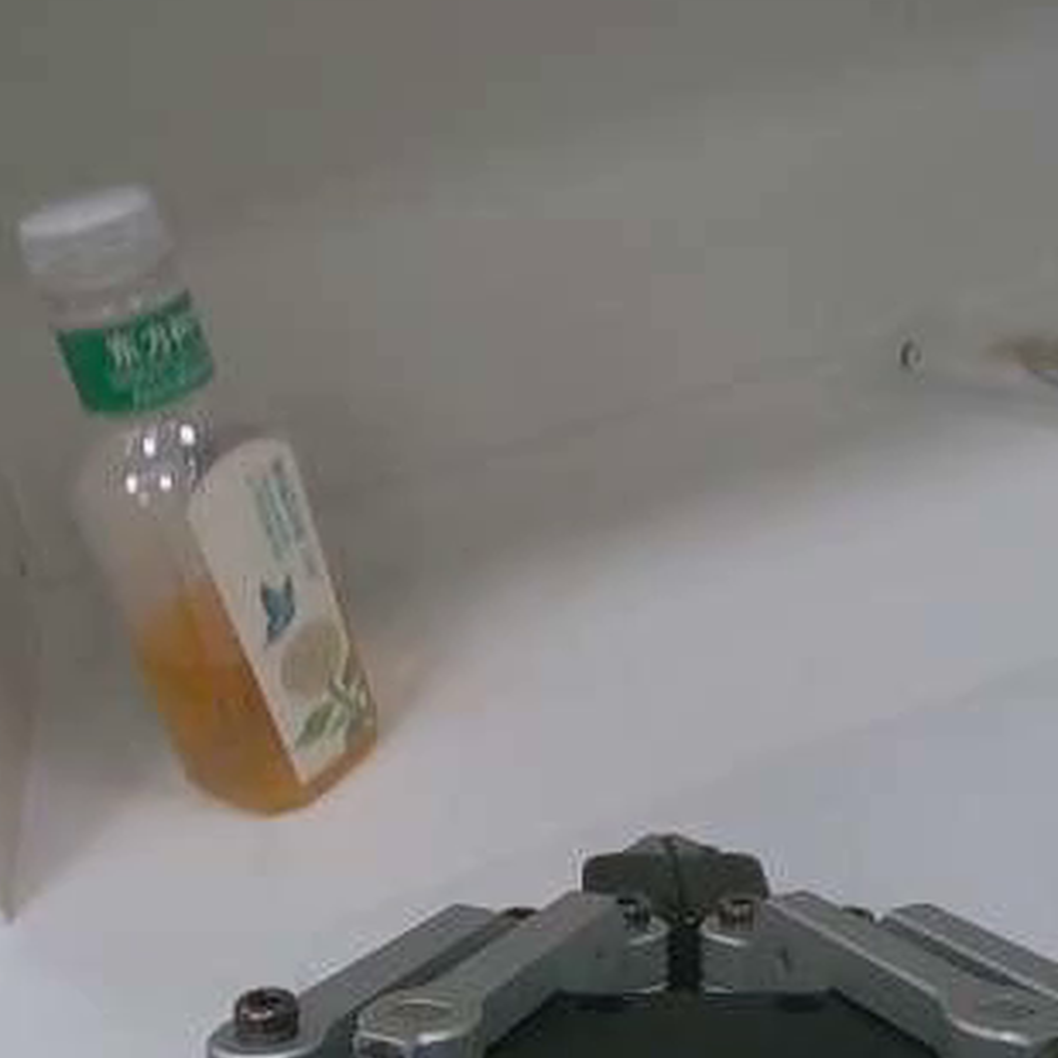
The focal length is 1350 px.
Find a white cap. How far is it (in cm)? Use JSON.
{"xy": [97, 241], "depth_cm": 37.7}
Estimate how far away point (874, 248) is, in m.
0.690
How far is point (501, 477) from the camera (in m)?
0.655
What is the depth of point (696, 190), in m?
0.648
